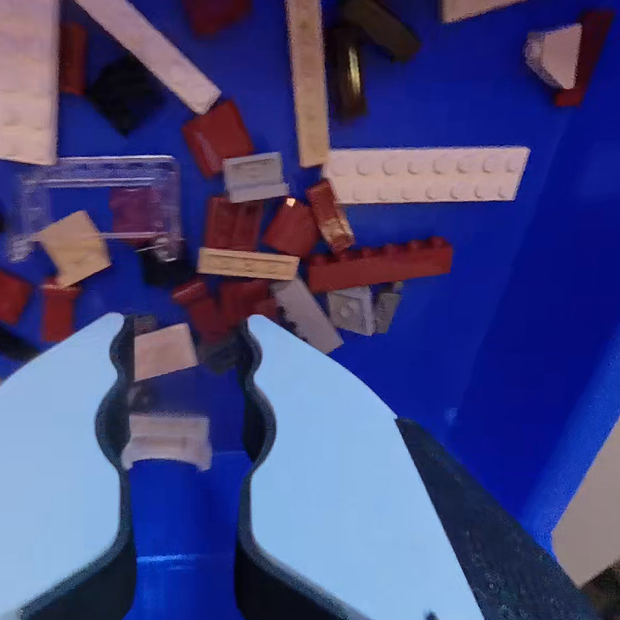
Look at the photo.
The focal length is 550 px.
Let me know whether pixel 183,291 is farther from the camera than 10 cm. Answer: yes
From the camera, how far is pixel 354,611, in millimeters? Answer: 64 mm
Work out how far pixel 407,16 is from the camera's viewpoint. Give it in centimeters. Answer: 17 cm
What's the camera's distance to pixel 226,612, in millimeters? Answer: 167 mm
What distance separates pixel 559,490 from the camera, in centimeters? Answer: 21 cm
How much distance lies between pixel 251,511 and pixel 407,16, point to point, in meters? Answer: 0.14 m
